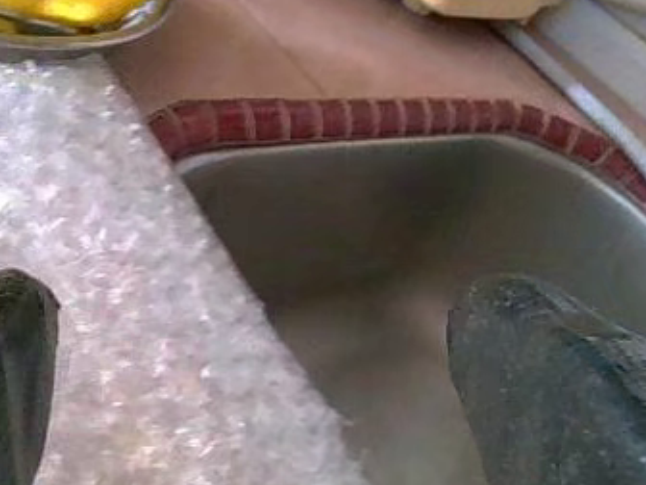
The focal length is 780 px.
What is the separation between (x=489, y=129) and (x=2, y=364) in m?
0.394

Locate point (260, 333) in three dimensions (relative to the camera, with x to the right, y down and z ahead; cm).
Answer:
(-1.6, 2.3, 19.3)

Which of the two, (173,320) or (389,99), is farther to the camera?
(389,99)

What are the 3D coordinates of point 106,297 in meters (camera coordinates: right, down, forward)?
(-0.052, 0.013, 0.179)

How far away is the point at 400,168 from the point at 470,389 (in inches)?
12.38

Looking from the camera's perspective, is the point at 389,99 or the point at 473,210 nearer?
the point at 389,99

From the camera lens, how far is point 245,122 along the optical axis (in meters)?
0.324

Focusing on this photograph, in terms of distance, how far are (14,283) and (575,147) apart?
1.370ft

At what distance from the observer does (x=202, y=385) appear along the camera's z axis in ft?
0.568

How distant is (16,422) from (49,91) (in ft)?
0.557

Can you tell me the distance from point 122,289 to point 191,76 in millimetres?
165

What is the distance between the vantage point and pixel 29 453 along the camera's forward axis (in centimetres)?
8.6

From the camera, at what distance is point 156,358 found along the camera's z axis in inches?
6.80

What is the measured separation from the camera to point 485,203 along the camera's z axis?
1.536 feet

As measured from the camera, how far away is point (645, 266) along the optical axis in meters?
0.446

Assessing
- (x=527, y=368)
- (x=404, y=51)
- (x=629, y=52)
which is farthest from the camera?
(x=629, y=52)

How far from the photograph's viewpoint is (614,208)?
45.4 centimetres

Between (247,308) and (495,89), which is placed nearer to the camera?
(247,308)

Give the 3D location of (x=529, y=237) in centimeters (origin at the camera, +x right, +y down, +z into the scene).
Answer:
(12.1, -0.2, 48.0)

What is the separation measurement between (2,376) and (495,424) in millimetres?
57

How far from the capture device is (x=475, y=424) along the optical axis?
10.1cm

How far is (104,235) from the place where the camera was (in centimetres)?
19.3

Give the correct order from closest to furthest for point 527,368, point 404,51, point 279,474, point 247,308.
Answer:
point 527,368 < point 279,474 < point 247,308 < point 404,51
